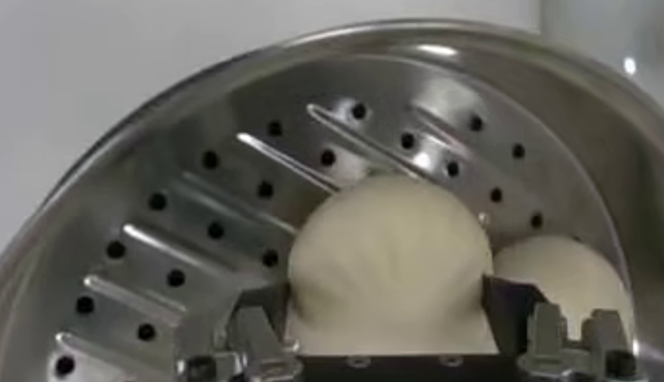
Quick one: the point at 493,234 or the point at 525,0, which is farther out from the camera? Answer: point at 525,0
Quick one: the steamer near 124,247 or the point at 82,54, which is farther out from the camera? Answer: point at 82,54
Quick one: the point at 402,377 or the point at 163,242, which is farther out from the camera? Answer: point at 163,242
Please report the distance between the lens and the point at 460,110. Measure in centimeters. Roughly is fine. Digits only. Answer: 27
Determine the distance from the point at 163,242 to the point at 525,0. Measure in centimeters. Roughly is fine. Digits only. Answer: 32
